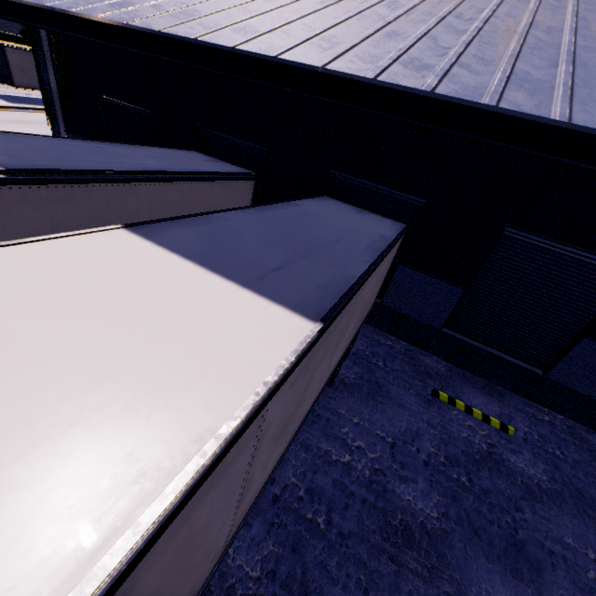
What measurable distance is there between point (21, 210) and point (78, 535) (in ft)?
17.5

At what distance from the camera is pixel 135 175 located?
599 cm

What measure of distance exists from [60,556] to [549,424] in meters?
11.7

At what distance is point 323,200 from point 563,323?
23.8 feet

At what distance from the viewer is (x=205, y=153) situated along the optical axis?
1077 cm

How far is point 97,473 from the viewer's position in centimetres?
131

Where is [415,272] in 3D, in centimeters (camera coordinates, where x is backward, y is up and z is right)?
(-895, 77, 354)

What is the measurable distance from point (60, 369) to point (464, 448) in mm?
8450

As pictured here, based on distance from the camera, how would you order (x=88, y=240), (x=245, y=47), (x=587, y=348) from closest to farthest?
(x=245, y=47) → (x=88, y=240) → (x=587, y=348)

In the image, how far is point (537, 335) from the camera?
8367mm

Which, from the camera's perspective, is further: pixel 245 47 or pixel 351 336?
pixel 351 336

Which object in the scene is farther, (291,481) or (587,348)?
(587,348)

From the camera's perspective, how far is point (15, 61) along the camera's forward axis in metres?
23.8

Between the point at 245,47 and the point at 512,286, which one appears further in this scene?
the point at 512,286

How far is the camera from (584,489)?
7.12 m

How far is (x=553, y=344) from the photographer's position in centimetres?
827

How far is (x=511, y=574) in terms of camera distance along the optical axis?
5203mm

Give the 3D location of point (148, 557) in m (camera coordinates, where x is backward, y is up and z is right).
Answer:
(-1.35, -1.18, -0.68)

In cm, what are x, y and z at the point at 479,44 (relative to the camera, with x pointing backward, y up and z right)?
(-307, 261, 187)

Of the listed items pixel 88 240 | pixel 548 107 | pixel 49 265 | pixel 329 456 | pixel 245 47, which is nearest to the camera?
pixel 548 107

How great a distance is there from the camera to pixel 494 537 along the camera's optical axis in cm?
566

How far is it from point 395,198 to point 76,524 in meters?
9.05

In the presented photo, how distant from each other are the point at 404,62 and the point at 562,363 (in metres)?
9.25
